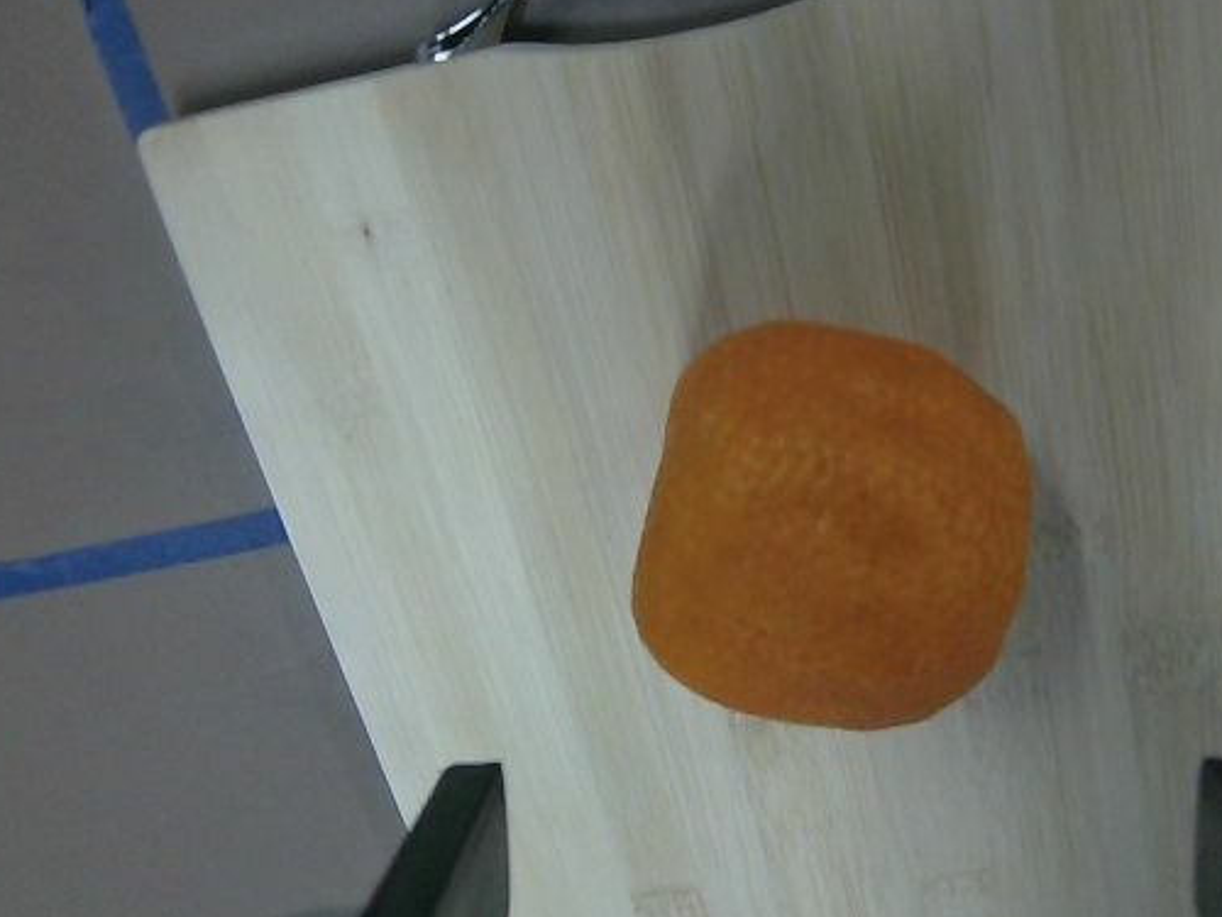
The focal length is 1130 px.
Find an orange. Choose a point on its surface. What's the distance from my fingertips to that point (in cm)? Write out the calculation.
Where the fingertips would meet: pixel (842, 790), depth ≈ 16.0 cm
Orange: pixel (837, 539), depth ≈ 18.2 cm
Forward = object depth − fingertip depth = 18.2 − 16.0 = 2.2 cm
Right of the fingertips ≈ 0.1 cm
Down from the fingertips ≈ -3.2 cm
Distance = √(forward² + right² + down²) = √(2.2² + 0.1² + (-3.2)²) = 3.9 cm
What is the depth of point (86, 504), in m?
0.279
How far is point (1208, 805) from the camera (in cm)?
14.2
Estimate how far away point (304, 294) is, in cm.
24.6
